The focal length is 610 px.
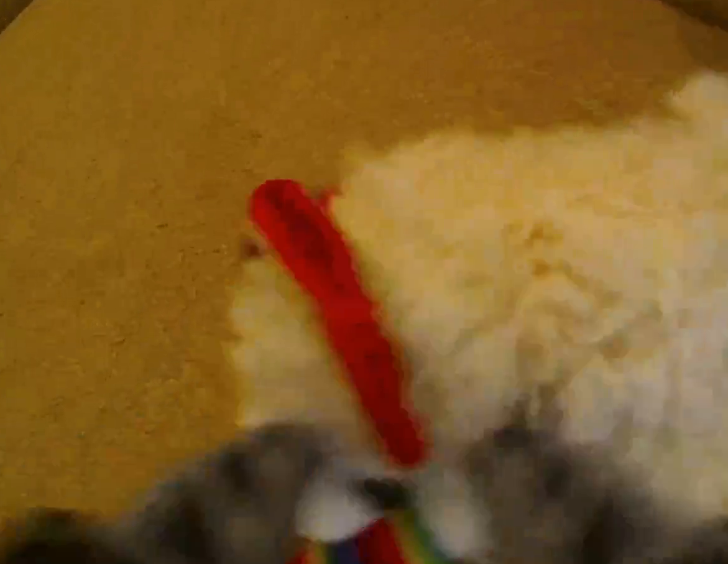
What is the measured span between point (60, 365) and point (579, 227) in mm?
139

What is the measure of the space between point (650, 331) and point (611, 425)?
0.060 feet

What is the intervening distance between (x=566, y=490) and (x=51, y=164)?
197 mm

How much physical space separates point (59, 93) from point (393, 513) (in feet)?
0.683

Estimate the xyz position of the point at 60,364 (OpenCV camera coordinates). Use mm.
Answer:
(-84, 23, 165)

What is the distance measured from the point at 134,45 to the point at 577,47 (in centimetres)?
16.4

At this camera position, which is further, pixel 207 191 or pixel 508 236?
pixel 207 191

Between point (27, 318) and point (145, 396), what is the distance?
5.4 cm

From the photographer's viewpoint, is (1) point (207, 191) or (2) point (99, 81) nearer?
(1) point (207, 191)

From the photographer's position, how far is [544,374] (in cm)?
10.6

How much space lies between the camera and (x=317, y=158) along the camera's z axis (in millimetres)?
174

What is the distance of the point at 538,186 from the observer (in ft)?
0.403

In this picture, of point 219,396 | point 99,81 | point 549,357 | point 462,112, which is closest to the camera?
point 549,357

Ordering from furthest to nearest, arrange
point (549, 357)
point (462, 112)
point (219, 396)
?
1. point (462, 112)
2. point (219, 396)
3. point (549, 357)

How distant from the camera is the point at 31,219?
197mm

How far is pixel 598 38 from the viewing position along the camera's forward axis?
0.576 ft

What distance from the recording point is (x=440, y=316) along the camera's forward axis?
0.108 meters

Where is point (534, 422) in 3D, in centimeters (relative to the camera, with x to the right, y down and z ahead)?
(3.0, 2.5, 10.6)

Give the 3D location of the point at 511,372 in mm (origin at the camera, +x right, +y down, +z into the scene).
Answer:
(26, 16, 106)

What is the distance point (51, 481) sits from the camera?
15.0cm

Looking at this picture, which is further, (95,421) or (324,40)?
(324,40)

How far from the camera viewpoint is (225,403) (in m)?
0.145

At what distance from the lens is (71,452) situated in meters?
0.152
